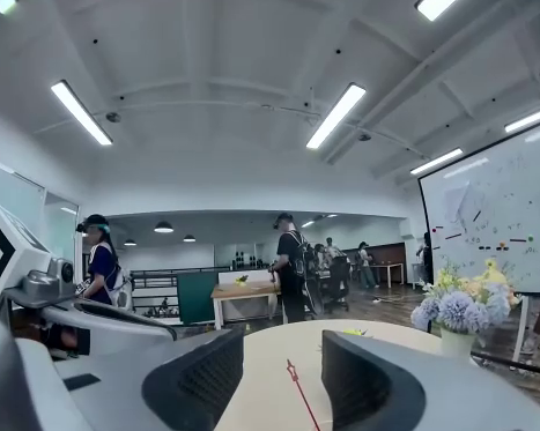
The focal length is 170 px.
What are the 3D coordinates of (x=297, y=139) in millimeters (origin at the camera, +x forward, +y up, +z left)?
(3412, 1546, -533)

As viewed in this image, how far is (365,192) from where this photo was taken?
400.5cm

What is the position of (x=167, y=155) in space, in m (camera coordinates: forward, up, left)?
(3.033, 1.159, 1.908)

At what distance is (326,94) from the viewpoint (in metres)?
2.445

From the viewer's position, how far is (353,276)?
4603 mm

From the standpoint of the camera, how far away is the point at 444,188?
0.916 metres

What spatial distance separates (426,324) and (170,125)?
3.808 metres

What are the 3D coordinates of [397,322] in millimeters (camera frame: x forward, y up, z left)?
(1828, -1510, -1846)

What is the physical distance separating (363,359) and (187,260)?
16.416 feet

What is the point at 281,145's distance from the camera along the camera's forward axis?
11.710ft

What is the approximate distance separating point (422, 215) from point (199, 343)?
5.473 meters

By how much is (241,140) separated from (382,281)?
5.402m

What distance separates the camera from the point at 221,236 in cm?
465.8

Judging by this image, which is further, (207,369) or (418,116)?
(418,116)

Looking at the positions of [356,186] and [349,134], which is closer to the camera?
[349,134]

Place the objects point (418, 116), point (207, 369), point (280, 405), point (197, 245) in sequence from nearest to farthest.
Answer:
1. point (207, 369)
2. point (280, 405)
3. point (418, 116)
4. point (197, 245)

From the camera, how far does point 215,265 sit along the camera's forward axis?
14.564 feet

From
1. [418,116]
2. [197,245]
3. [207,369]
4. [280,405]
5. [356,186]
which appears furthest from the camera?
[197,245]

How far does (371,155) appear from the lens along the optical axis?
364.6 centimetres

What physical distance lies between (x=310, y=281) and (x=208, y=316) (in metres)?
1.889

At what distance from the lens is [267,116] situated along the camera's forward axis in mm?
2870

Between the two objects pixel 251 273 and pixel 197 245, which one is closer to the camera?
pixel 251 273
